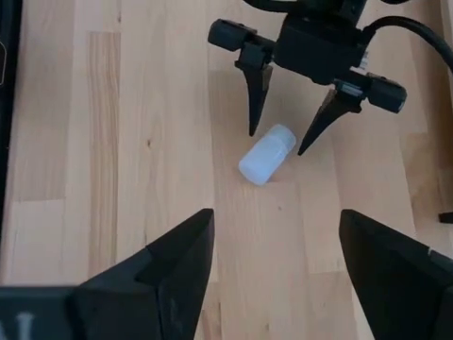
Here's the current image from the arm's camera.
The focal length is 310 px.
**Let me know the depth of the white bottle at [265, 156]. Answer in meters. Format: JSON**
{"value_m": 0.312}

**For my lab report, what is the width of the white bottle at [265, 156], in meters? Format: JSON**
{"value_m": 0.034}

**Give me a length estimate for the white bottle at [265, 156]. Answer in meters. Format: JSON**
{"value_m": 0.069}

